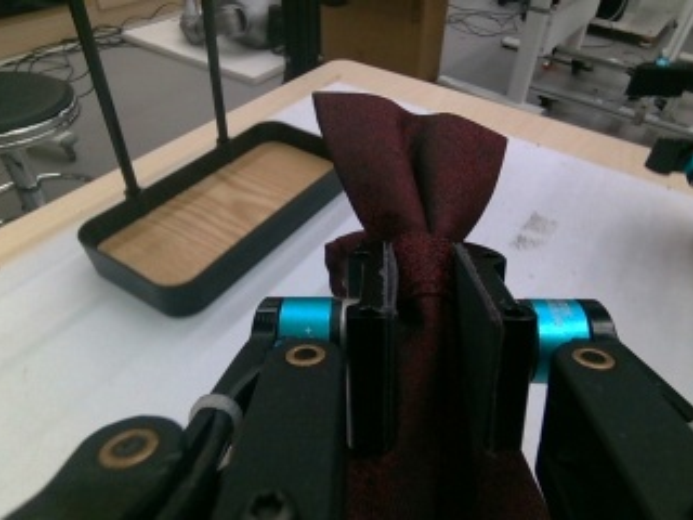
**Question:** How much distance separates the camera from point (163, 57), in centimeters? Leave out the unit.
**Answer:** 222.5

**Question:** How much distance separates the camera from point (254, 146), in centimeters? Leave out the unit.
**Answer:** 43.0

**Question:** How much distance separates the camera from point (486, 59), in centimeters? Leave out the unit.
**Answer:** 235.7

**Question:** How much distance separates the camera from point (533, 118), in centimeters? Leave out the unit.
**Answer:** 55.6

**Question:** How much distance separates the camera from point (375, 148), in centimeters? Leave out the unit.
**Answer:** 12.7

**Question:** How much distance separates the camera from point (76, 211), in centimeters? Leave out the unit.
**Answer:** 40.6

